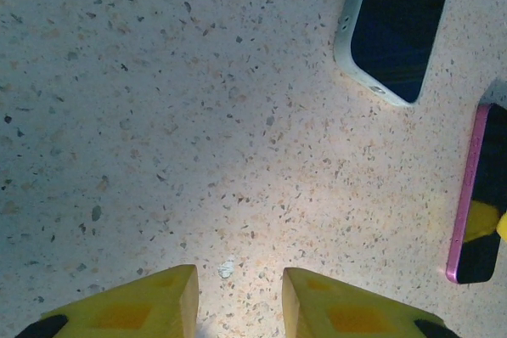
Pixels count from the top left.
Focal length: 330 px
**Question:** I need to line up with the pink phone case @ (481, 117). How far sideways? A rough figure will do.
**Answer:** right by 19 cm

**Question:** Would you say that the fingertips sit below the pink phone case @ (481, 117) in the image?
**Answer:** yep

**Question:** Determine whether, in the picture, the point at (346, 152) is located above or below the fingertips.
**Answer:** above

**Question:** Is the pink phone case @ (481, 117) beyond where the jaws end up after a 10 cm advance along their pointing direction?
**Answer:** yep

